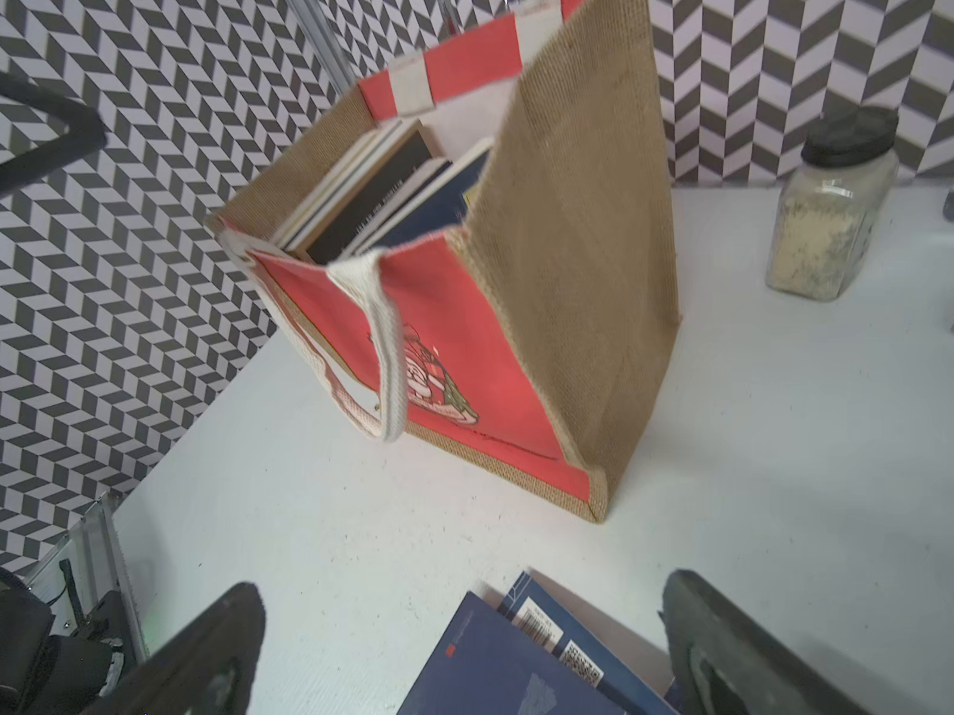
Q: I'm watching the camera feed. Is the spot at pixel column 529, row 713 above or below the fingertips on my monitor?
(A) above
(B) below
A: B
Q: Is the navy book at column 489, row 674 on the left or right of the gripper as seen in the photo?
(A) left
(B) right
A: B
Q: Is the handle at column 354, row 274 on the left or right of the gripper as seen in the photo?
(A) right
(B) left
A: B
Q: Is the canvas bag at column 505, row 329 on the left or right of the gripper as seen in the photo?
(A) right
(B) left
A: A
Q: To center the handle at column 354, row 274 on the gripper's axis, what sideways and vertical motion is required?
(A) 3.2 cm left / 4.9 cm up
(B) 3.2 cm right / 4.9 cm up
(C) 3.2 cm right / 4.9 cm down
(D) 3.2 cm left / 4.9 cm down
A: A
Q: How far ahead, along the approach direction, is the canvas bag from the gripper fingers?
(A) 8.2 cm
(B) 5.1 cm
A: A
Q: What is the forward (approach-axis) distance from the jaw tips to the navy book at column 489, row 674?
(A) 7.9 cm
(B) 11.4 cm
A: A
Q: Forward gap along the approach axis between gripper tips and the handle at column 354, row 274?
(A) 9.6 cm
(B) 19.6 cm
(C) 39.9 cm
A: A
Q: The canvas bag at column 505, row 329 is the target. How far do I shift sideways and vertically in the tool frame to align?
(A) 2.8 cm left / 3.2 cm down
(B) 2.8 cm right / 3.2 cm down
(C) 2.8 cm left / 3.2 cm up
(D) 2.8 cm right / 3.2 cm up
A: D
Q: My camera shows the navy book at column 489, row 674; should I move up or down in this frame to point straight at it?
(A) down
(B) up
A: A
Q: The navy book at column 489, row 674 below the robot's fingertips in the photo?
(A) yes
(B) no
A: A
